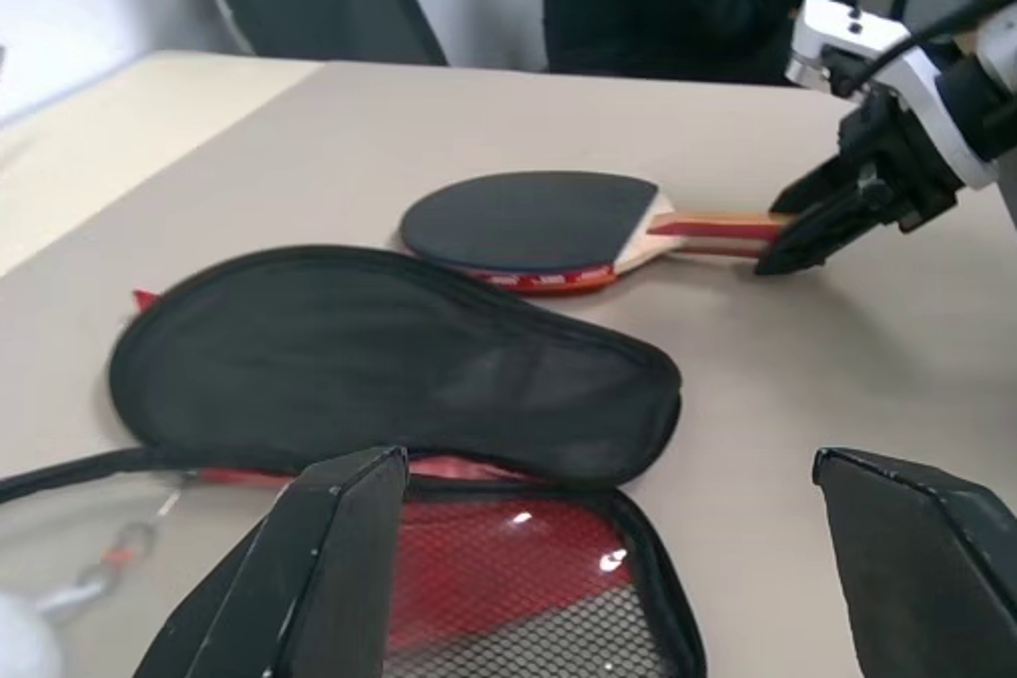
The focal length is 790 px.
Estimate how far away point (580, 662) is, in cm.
24.1
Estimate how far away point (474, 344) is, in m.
0.38
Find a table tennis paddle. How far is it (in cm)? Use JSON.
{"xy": [520, 231], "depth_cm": 45.4}
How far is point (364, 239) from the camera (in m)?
0.47
